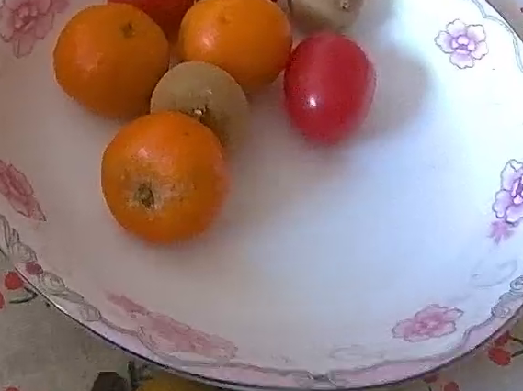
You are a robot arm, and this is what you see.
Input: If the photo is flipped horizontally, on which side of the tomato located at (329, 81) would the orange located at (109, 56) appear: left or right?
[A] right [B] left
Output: A
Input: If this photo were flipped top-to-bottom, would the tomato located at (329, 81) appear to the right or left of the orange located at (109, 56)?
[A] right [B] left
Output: A
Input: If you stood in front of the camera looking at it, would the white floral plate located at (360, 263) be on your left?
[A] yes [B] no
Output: A
